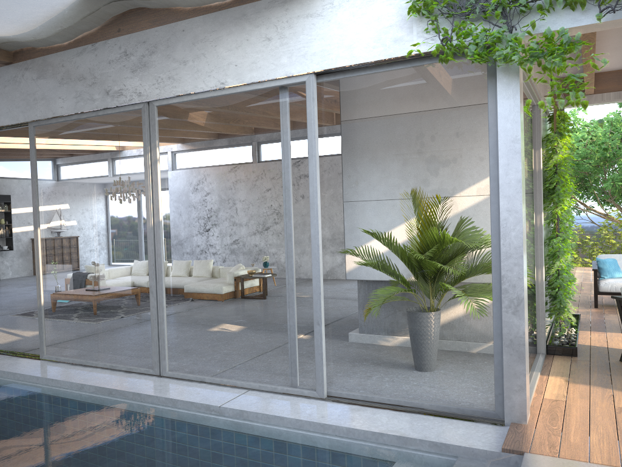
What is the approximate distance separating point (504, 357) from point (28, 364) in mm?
5082

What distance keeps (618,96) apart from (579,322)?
19.1 feet

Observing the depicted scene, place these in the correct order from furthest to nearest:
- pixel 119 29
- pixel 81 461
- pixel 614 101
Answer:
pixel 614 101, pixel 119 29, pixel 81 461

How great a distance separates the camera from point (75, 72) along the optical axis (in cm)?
575

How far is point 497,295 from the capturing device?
3941mm

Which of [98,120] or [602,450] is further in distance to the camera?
[98,120]

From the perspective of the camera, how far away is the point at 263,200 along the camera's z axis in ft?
15.6

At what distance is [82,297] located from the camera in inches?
231

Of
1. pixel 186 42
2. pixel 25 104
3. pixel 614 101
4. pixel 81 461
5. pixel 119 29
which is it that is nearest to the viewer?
pixel 81 461

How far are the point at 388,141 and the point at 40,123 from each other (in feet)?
13.5

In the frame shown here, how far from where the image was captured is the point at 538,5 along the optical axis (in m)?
3.62

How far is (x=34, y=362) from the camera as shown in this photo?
6.12 metres

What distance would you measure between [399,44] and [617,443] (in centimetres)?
314

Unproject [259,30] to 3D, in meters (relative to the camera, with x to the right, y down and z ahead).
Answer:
(-0.45, -1.76, 4.67)

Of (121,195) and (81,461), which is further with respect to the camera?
(121,195)

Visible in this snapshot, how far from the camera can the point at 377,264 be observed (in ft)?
14.3

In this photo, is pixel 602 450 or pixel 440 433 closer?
pixel 602 450

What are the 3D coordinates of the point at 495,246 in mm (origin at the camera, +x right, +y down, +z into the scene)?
(1349, 95, 3930)

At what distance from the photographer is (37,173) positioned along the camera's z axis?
6.13m

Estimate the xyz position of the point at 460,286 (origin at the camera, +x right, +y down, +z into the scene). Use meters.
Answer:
(1.13, 0.40, 4.07)

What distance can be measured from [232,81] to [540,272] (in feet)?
11.8

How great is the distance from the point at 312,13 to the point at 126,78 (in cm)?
212

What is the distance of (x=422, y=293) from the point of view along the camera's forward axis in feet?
13.8
